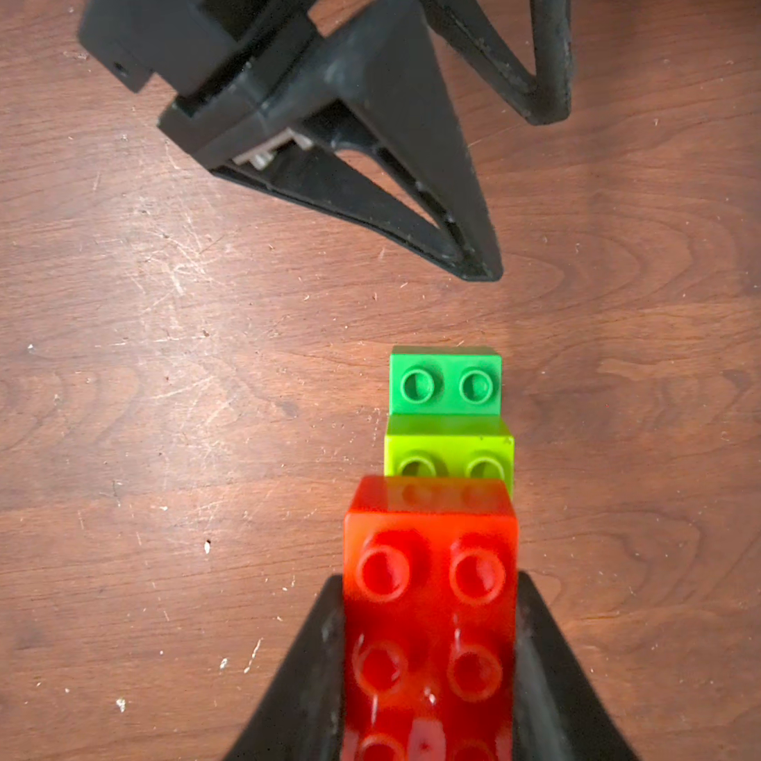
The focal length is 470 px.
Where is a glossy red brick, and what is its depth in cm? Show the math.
Pixel: (428, 530)
Endpoints: (346, 618), (514, 620)
Apparent size = √((514 - 346)² + (620 - 618)²) = 168 px
True size ≈ 3.0 cm
Depth = focal length · true size / apparent size = 470 · 3.0 / 168 = 8.4 cm
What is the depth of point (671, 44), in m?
0.215
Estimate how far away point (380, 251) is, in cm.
22.1
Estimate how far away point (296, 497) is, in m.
0.231
